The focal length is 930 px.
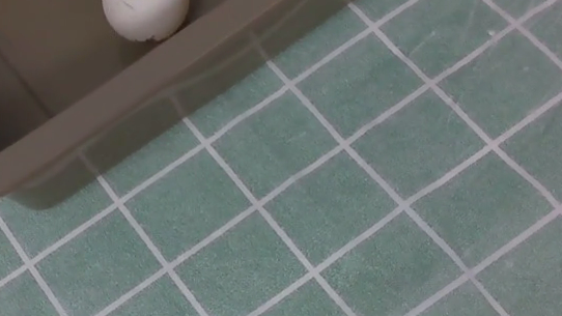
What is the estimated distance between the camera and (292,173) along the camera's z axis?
417 millimetres

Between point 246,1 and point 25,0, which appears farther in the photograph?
point 25,0

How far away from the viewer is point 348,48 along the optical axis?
0.446 meters

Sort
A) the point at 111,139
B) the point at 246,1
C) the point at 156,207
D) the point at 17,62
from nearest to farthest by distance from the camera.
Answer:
the point at 246,1 → the point at 111,139 → the point at 156,207 → the point at 17,62

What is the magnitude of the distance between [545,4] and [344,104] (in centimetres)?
10.4

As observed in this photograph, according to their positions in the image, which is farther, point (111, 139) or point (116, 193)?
point (116, 193)

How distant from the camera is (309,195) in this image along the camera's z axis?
1.349 ft

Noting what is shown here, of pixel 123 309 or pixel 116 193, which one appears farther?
pixel 116 193

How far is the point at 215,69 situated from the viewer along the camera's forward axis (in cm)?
40.0

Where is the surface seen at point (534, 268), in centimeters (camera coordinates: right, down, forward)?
(10.2, 4.6, 39.3)

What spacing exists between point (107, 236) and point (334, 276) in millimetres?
100

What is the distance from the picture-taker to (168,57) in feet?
1.119

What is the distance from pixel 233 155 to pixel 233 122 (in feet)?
0.056

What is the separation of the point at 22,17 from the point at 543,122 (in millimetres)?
249

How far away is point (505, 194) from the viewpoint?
1.341ft

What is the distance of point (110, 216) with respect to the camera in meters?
0.410

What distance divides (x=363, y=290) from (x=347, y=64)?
110 mm

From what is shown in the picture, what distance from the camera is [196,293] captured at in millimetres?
391

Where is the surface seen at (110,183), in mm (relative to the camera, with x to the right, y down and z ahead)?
(-77, 11, 417)

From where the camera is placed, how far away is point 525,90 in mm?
432

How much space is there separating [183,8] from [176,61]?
0.107 meters

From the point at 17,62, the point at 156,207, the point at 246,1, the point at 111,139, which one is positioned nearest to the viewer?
the point at 246,1

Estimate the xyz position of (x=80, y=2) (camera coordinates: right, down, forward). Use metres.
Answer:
(-0.099, -0.077, 0.463)
